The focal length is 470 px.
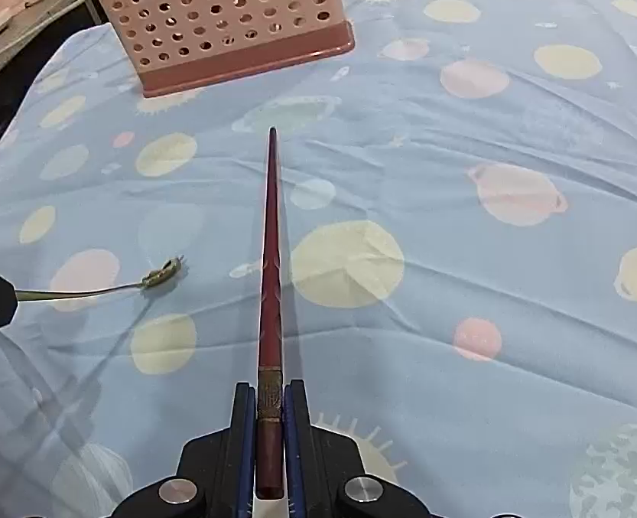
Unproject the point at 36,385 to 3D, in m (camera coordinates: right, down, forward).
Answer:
(-0.146, 0.065, 0.209)

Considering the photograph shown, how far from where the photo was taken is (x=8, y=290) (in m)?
0.146

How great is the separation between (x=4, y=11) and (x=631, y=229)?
2.654 feet

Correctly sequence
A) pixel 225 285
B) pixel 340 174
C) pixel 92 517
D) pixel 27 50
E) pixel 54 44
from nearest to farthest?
1. pixel 92 517
2. pixel 225 285
3. pixel 340 174
4. pixel 27 50
5. pixel 54 44

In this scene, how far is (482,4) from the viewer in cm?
36.8

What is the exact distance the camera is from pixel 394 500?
0.069 m

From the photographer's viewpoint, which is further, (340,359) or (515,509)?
(340,359)

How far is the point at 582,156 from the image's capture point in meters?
0.231

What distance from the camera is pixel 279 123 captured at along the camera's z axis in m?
0.301

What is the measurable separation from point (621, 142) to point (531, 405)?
173 mm

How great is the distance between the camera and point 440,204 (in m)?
0.230

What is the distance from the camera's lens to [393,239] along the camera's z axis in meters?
0.222

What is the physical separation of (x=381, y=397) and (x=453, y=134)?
159 millimetres

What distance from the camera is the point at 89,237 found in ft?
0.894

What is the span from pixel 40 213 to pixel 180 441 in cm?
22.4

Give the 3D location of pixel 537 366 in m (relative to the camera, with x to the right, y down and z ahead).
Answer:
(0.086, 0.040, 0.169)

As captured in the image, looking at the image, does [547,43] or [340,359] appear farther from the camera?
[547,43]

